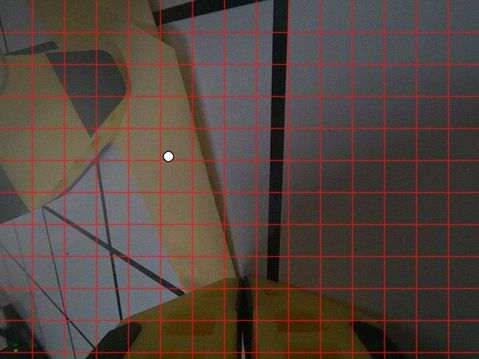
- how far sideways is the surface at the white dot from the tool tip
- 26 millimetres to the left.
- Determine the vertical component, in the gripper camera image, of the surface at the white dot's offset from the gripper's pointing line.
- 36 millimetres up.
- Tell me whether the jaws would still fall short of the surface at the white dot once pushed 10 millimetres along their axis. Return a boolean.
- True
